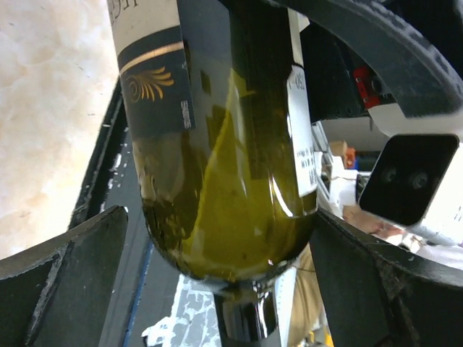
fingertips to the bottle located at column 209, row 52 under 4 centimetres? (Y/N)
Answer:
N.
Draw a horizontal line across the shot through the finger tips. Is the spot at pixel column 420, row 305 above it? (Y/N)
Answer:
N.
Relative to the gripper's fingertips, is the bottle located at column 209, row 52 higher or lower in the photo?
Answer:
Higher.
